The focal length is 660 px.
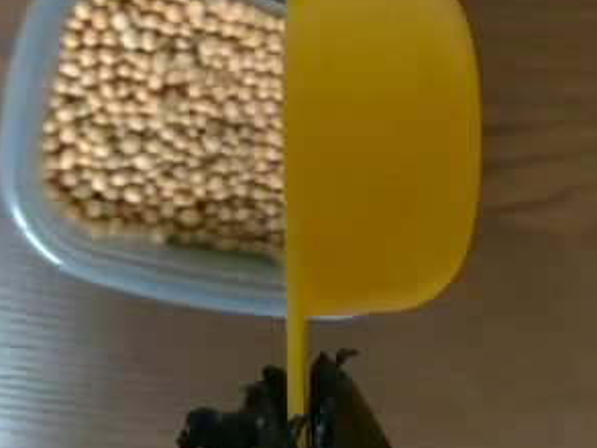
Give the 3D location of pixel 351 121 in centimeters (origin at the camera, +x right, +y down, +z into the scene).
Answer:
(0.7, -1.5, 9.3)

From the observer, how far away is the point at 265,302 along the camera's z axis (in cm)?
24.8

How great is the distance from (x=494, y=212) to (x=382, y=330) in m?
0.086

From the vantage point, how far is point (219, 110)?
247 mm

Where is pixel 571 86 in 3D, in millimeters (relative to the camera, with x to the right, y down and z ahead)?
(144, -73, 348)

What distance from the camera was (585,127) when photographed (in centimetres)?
35.7

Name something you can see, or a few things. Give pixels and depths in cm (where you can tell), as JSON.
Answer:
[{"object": "clear tub", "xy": [23, 176]}, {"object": "yellow scoop", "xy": [380, 133], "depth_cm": 9.4}]

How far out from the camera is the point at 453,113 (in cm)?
9.7

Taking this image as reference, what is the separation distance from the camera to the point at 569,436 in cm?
41.6

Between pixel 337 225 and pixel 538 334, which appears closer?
pixel 337 225

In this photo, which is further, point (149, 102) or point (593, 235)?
point (593, 235)

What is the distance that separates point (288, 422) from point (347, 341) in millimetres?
266

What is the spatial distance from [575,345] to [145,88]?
29.8 cm

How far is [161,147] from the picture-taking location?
0.241 meters

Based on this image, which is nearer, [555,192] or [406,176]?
[406,176]

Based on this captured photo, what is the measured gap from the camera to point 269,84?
25.3 cm

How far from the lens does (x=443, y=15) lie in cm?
10.0

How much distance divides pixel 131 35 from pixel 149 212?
6.5cm
